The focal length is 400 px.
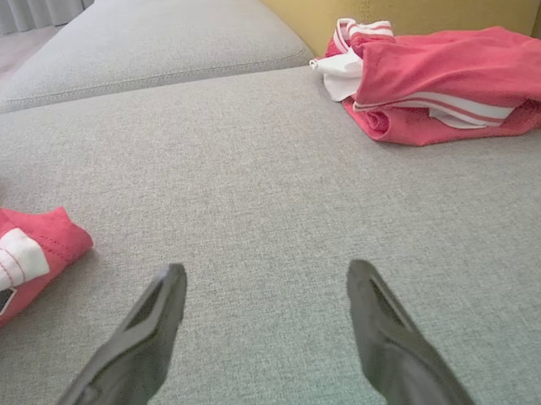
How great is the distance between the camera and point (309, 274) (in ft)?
0.65

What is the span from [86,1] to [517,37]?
12.606 feet

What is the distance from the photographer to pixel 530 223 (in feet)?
0.73

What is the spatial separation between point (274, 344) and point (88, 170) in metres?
0.19

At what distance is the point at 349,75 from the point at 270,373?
255 mm

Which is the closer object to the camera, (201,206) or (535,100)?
(201,206)

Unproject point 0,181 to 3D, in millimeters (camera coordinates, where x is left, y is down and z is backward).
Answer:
(192, -15, -279)

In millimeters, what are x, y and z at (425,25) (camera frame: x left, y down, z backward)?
(-228, -260, -617)

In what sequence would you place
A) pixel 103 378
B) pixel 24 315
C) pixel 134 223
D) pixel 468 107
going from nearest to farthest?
pixel 103 378 → pixel 24 315 → pixel 134 223 → pixel 468 107

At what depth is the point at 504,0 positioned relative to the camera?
62.0 centimetres

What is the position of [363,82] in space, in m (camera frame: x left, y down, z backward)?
(-0.060, -0.077, -0.267)

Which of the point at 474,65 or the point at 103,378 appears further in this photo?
the point at 474,65

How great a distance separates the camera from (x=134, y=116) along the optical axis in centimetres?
36.0

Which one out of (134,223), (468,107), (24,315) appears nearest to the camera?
(24,315)

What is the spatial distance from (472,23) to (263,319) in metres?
0.63

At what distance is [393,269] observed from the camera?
0.20 metres

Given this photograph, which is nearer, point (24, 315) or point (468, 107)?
point (24, 315)

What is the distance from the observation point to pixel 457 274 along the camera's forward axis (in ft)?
0.64

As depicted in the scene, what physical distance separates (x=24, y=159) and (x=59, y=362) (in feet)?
0.64

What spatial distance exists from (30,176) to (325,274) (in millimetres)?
222

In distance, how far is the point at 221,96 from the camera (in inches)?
15.45

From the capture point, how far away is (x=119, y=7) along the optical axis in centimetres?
109.3

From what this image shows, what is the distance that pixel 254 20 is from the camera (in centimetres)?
82.0
